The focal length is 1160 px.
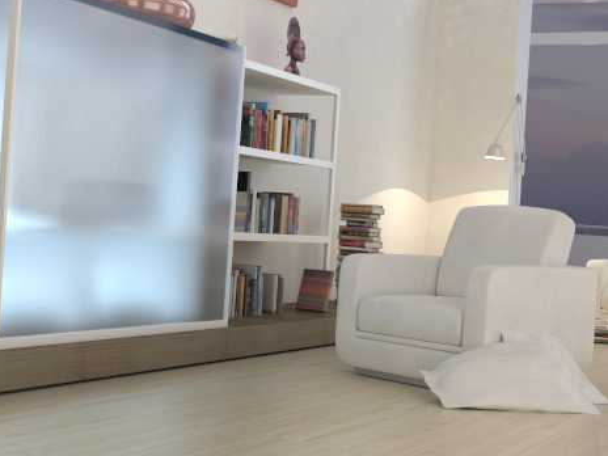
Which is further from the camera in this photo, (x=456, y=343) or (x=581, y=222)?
(x=581, y=222)

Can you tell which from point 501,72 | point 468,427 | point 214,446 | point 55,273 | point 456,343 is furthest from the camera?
point 501,72

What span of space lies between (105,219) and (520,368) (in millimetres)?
1830

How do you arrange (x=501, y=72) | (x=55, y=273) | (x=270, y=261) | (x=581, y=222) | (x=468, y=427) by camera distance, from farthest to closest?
(x=581, y=222) → (x=501, y=72) → (x=270, y=261) → (x=55, y=273) → (x=468, y=427)

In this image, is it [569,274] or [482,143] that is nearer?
[569,274]

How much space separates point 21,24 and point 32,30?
0.06m

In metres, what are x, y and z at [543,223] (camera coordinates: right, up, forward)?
(1.15, 0.02, 5.57)

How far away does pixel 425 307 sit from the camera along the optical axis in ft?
17.2

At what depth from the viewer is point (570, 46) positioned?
16.6 m

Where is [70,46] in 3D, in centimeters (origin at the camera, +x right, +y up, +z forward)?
(-92, 71, 455)

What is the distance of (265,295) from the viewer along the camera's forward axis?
681cm

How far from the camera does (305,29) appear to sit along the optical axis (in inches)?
306

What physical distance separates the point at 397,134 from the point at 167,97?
435cm

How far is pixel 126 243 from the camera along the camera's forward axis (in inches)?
196

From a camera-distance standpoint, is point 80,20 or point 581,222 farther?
point 581,222

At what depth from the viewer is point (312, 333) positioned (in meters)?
6.55

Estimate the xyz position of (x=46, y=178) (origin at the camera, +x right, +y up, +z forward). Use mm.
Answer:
(-992, 190, 4481)

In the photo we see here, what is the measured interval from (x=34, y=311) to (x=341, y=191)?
4.21m

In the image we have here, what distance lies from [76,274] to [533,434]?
6.21 feet

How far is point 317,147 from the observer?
26.4ft

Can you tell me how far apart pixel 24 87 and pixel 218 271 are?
1641mm

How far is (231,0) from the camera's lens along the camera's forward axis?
6906mm

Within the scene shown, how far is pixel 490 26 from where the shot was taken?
9.76 m
